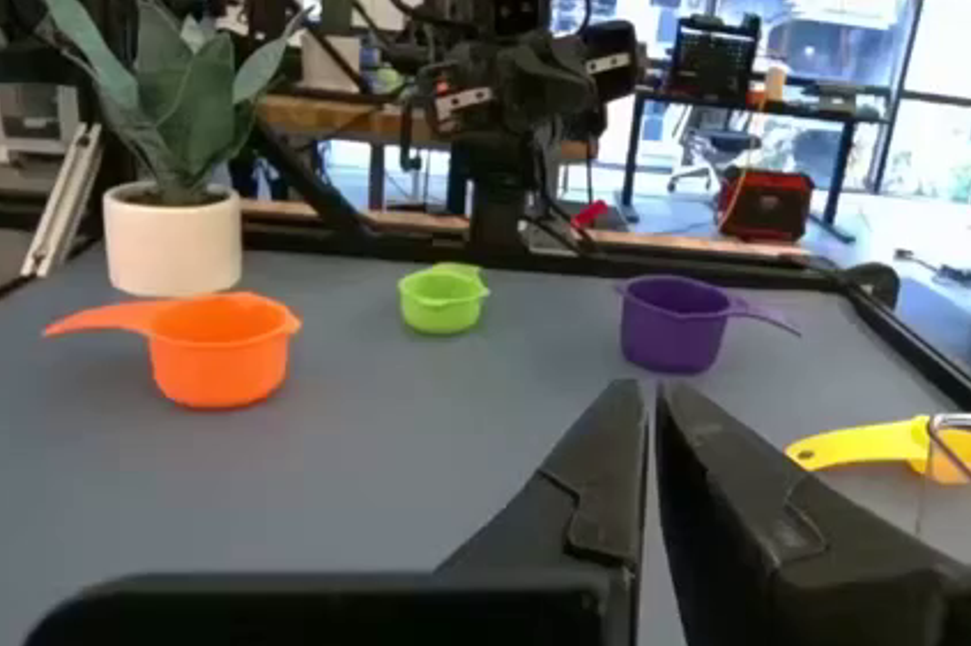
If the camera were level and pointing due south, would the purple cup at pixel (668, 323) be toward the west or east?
west
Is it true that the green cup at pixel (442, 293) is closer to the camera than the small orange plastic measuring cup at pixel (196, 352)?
no
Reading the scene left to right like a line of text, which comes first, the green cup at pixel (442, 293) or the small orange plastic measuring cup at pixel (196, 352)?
the small orange plastic measuring cup
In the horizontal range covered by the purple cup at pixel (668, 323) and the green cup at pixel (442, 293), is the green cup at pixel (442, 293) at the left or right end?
left
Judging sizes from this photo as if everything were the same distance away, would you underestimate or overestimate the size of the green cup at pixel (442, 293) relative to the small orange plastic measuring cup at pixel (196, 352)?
underestimate
